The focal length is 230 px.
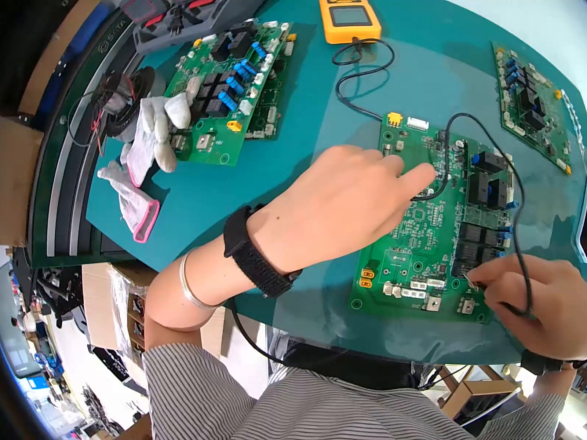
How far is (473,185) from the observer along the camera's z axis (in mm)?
173

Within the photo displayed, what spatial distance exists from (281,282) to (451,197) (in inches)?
7.21

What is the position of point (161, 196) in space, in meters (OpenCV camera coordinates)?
(-0.179, -0.032, 0.265)

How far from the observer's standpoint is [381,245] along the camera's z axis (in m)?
0.20

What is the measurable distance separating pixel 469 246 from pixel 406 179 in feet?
0.34

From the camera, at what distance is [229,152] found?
201 mm

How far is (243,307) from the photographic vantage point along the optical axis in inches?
9.14

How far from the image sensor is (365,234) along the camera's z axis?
0.506ft

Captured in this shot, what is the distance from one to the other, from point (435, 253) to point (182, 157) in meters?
0.29

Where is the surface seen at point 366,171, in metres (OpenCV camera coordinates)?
(0.050, -0.033, 0.146)

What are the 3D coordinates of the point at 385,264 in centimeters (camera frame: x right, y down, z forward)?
(8.7, 4.3, 19.8)

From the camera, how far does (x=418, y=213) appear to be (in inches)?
7.63

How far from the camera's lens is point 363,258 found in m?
0.20

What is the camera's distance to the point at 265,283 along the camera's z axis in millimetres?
149

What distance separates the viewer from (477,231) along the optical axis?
165mm
